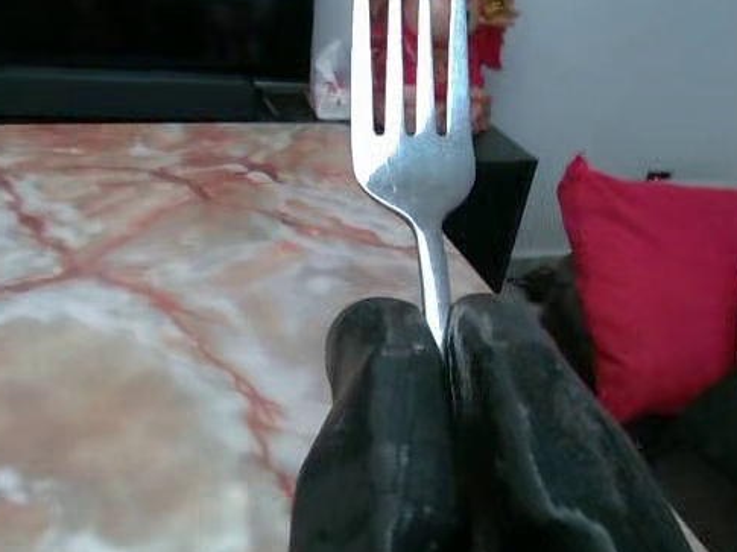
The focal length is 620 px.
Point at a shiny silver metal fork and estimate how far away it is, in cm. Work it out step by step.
Pixel: (421, 174)
Endpoints: (353, 155), (473, 155)
Apparent size = 473 - 353 = 120 px
Real size ≈ 2.3 cm
Distance = focal length × real size / apparent size = 620 × 2.3 / 120 = 11.9 cm
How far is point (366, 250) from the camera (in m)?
0.512
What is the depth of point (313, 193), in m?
0.597
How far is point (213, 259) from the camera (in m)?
0.477
